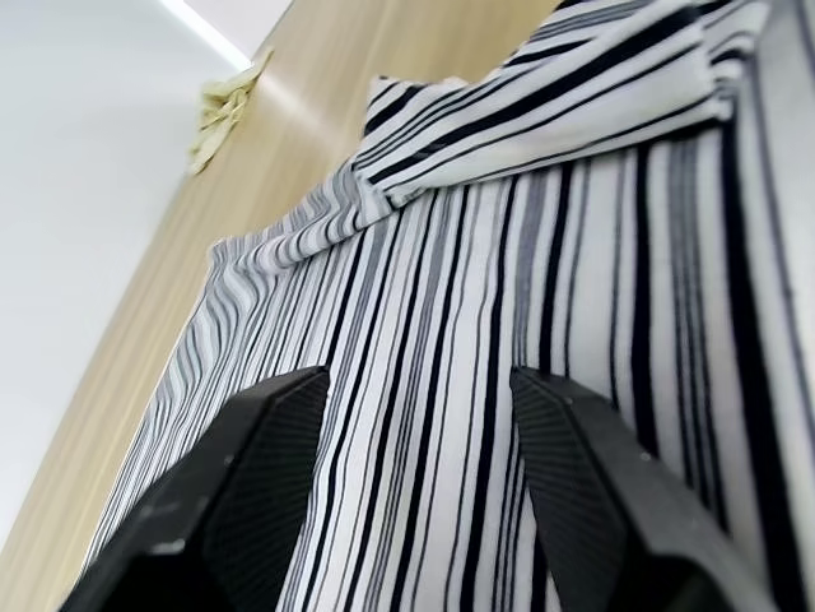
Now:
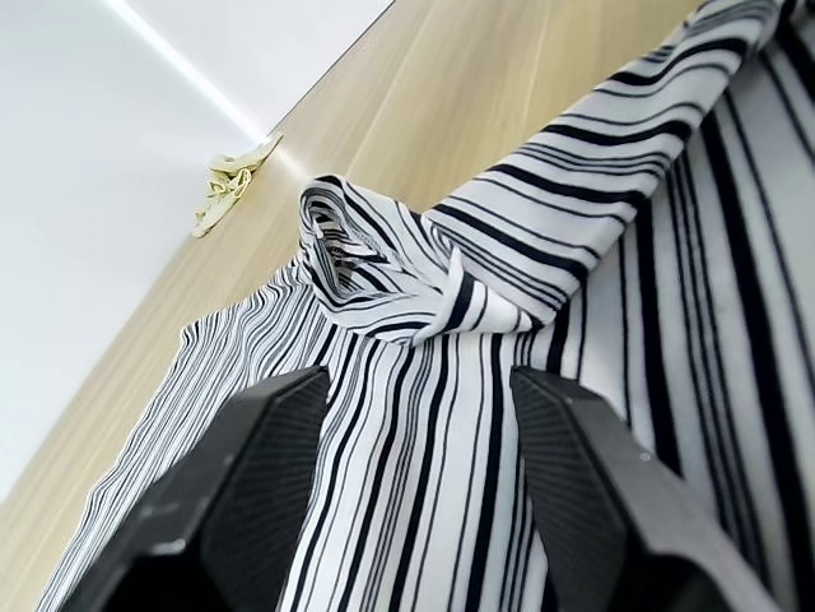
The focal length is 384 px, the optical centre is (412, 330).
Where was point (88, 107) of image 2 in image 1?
[77, 43]
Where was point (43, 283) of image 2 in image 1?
[64, 230]
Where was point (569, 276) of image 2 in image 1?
moved
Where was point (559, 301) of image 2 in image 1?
moved
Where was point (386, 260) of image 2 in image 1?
moved
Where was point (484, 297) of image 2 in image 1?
moved
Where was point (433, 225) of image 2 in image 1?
moved
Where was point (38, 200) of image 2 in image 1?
[44, 145]
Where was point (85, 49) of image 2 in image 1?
out of view
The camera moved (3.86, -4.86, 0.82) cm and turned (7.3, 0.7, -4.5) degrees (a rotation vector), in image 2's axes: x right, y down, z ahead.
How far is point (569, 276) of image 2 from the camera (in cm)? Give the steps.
In image 1: it moved, so can't triangulate
Depth by eye ≈ 11.9 cm
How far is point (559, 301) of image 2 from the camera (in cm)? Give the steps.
In image 1: it moved, so can't triangulate
Depth by eye ≈ 12.0 cm
